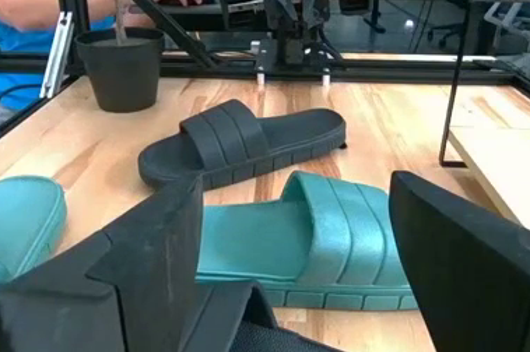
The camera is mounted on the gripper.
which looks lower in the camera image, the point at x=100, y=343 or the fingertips The point at x=100, y=343.
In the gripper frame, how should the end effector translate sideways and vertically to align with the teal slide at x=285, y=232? Right by 0.8 centimeters / down by 14.6 centimeters.
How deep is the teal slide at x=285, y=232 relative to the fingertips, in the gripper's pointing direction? 18.7 centimeters.
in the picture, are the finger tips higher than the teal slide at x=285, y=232 Yes.
